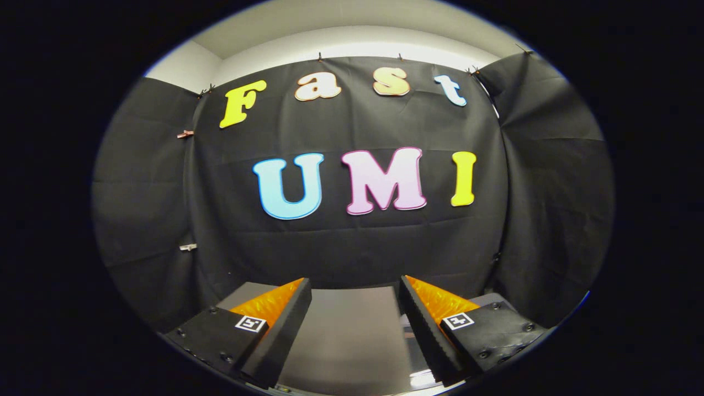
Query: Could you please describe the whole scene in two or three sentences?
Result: A fisheye view shows black cloth hung up as a backdrop, with colourful letters on it spelling "Fast UMI". At the bottom, two dark gripper jaws with orange parts and square black-and-white markers reach in over a smooth greyish surface.
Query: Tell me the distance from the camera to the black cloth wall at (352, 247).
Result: 79 centimetres
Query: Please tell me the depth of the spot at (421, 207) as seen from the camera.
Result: 78 centimetres
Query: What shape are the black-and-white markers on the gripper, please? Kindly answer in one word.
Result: Square
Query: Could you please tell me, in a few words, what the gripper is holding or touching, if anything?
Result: Nothing; it's empty.
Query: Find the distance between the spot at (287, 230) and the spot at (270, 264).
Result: 25 centimetres
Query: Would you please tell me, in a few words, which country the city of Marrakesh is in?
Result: Morocco
